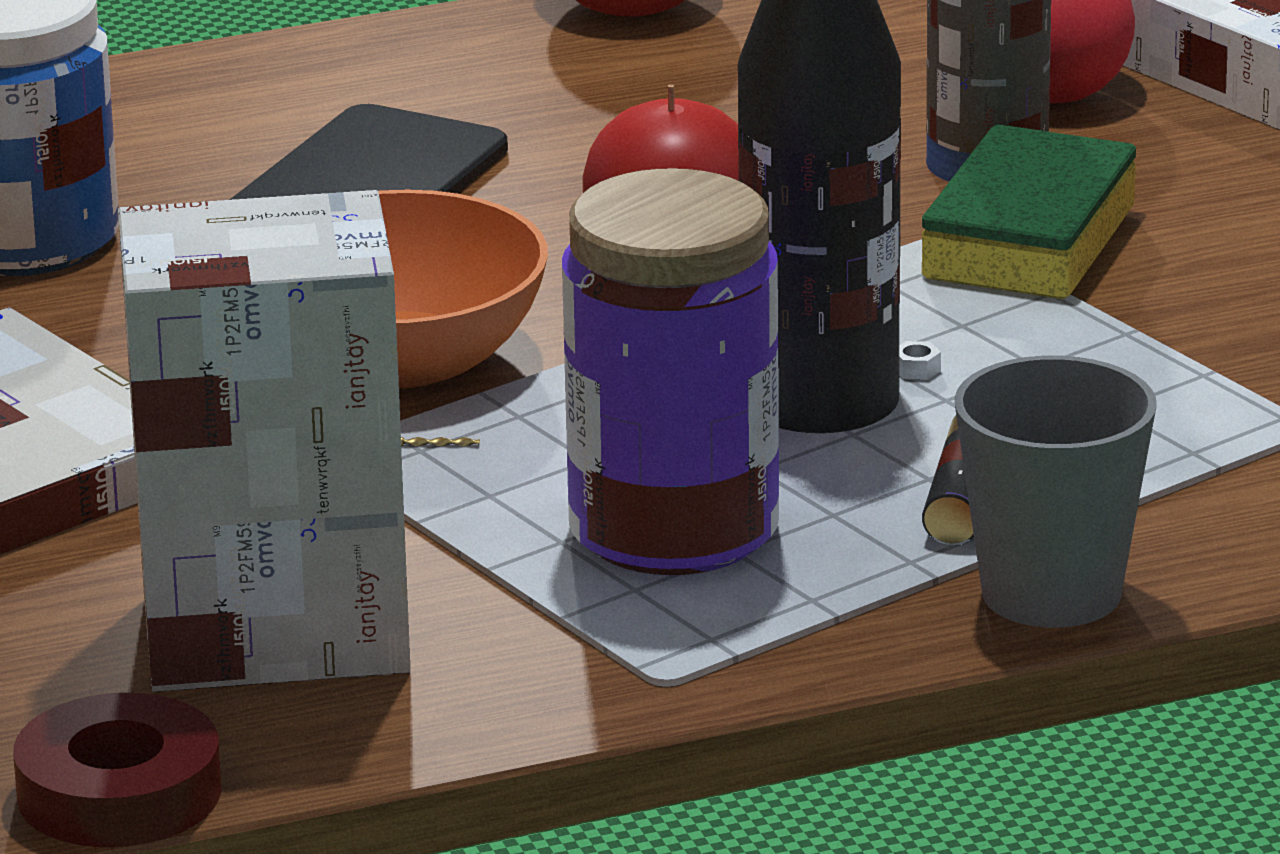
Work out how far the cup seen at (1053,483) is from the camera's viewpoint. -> The camera is 1.90 m from the cup seen at (1053,483).
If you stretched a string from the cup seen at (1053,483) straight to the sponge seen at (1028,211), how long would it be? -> It comes to 0.29 m.
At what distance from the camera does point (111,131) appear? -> About 2.21 m from the camera.
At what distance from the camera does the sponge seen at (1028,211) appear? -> Its depth is about 2.17 m.
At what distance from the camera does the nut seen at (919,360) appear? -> 2.10 m or so.
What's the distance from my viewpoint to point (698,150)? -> About 2.16 m.
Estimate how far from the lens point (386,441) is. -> I'd estimate 1.88 m.
